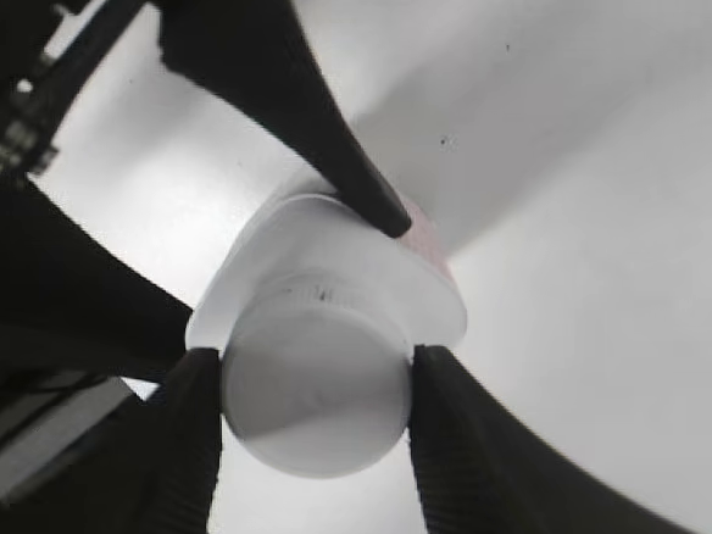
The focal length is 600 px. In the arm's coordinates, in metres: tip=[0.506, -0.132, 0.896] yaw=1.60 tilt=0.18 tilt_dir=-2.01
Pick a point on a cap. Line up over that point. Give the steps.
Cap: pixel (316, 405)
Going straight down, the gripper lands at: (319, 392)
Offset right in the picture ≈ 0.000 m
Offset up in the picture ≈ -0.001 m
Picture right, in the arm's axes = (cos(yaw), sin(yaw)) = (cos(1.60), sin(1.60)) = (-0.029, 1.000)
Picture up, in the arm's axes = (-sin(yaw), cos(yaw)) = (-1.000, -0.029)
Move = offset right × picture right + offset up × picture up = 0.000 × (-0.029, 1.000) + (-0.001) × (-1.000, -0.029) = (0.001, 0.000) m
New position = tip + move = (0.506, -0.132) + (0.001, 0.000) = (0.507, -0.132) m
Distance to move = √(0.001² + 0.000²) = 0.001 m
Already lined up (within 0.02 m)? 0.001 < 0.02, so yes
